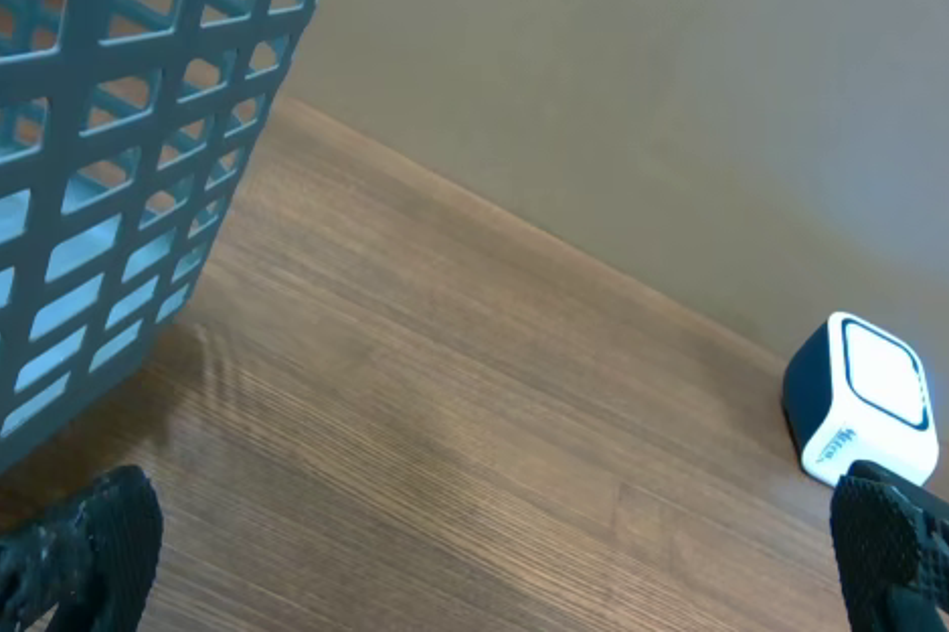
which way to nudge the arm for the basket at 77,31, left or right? Left
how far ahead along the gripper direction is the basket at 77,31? Approximately 6.5 cm
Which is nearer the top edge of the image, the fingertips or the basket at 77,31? The basket at 77,31
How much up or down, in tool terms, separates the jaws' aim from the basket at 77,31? 5.8 cm up
